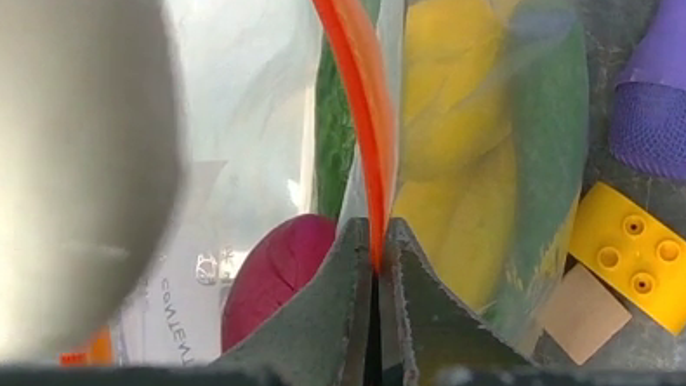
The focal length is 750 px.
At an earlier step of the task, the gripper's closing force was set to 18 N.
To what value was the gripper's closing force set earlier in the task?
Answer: The gripper's closing force was set to 18 N.
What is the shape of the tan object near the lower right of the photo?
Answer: The tan object has a flat, roughly square face.
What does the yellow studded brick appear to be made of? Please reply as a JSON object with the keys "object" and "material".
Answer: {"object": "yellow studded brick", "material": "plastic"}
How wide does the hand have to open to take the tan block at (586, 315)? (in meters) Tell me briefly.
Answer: The breadth of the tan block at (586, 315) is about 0.029 meters.
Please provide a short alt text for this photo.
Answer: A gripper holds a thin orange strip above a cluttered surface with colourful objects and clear plastic packaging.
